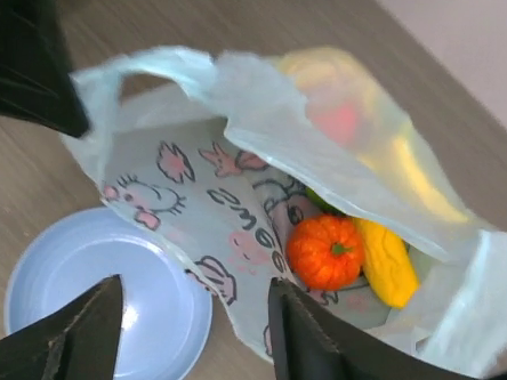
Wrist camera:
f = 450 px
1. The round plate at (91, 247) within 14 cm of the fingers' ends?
No
